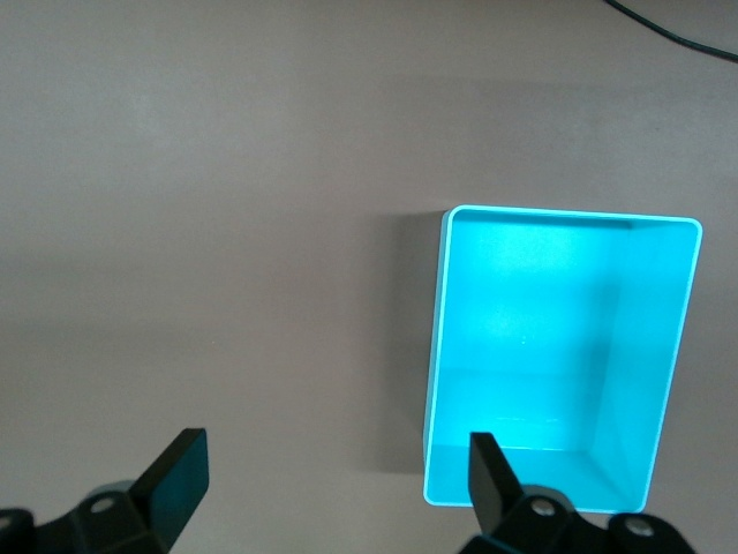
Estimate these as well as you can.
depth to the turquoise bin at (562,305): 509 millimeters
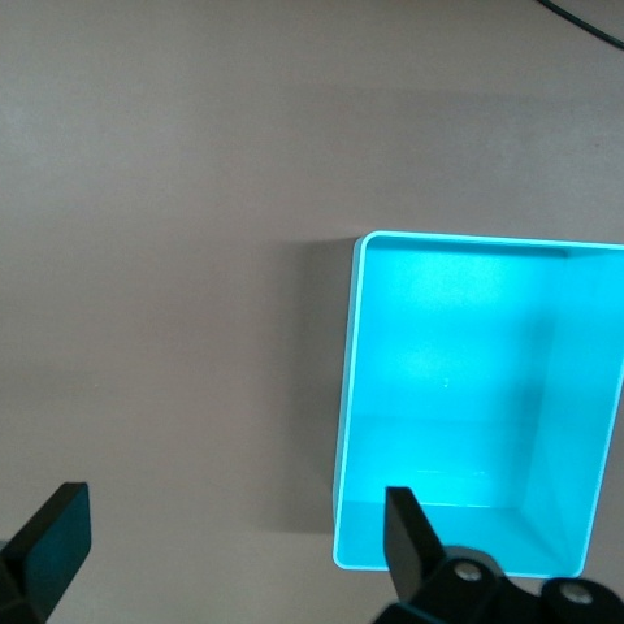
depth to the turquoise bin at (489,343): 509 millimeters
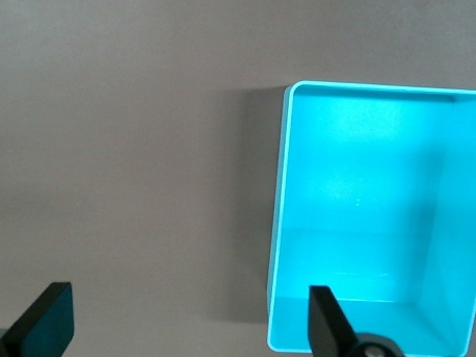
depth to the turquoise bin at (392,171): 509 millimeters
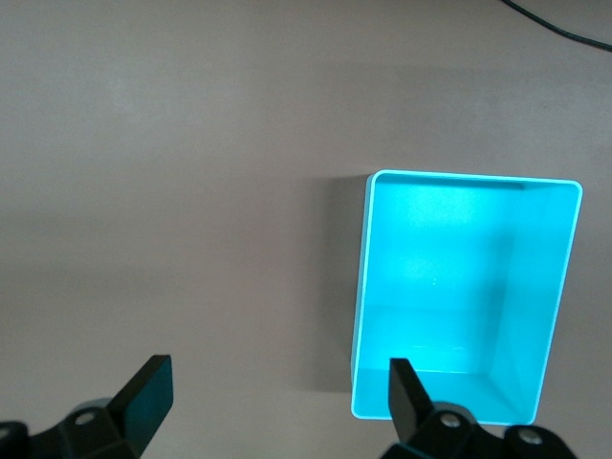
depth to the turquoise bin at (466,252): 509 millimeters
